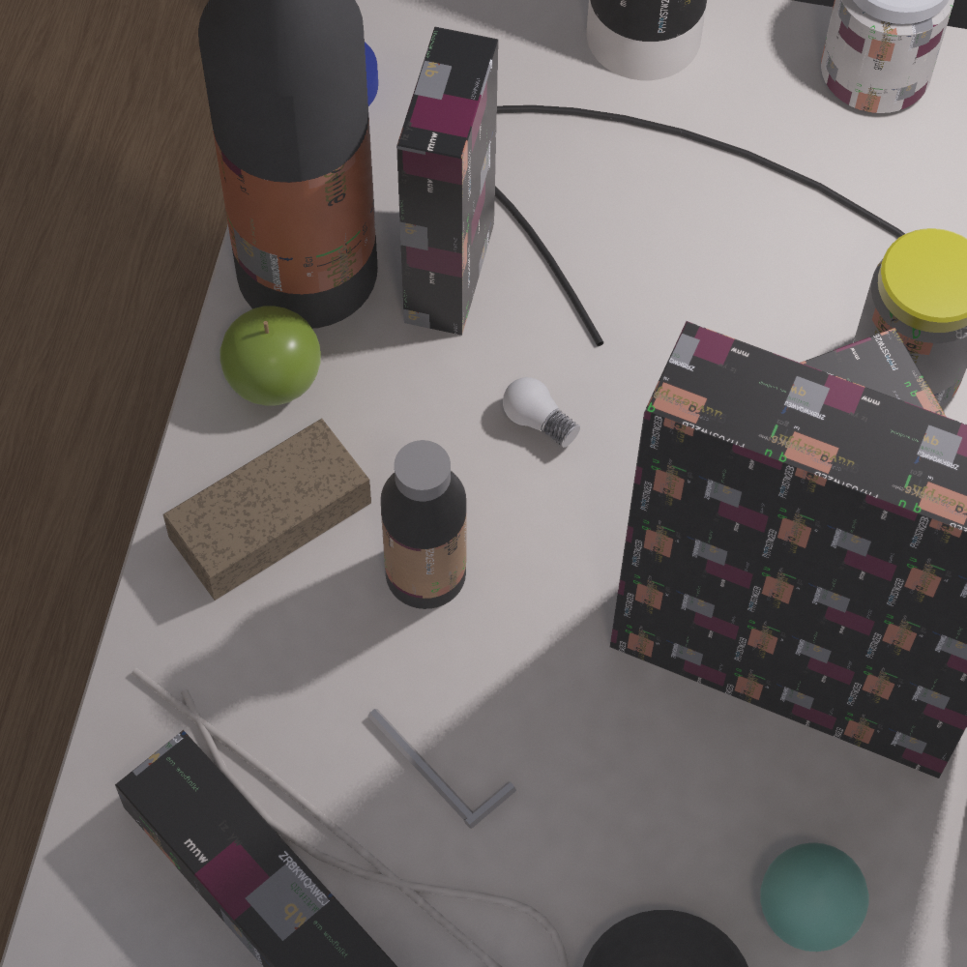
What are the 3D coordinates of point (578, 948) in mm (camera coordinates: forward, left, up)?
(1216, -51, -249)

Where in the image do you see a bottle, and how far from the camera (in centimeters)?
[424,527], 122.0 centimeters

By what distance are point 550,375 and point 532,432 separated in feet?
0.135

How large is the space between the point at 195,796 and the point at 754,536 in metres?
0.335

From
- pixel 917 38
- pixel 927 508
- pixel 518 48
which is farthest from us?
pixel 518 48

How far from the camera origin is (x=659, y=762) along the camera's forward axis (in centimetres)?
126.5

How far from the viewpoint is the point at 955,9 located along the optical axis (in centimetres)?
188.0

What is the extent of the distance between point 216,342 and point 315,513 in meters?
0.151

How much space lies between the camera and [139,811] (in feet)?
3.968

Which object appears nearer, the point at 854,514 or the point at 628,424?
the point at 854,514

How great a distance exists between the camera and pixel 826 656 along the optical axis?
119.0cm

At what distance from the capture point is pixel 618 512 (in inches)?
52.63

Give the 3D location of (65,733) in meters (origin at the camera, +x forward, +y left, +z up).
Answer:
(2.063, 0.380, -0.227)

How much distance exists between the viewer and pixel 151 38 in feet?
7.974

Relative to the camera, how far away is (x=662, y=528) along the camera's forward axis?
1.145 metres

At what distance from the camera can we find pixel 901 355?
1.208m

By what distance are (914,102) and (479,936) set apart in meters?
0.617

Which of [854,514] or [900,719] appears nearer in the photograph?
[854,514]
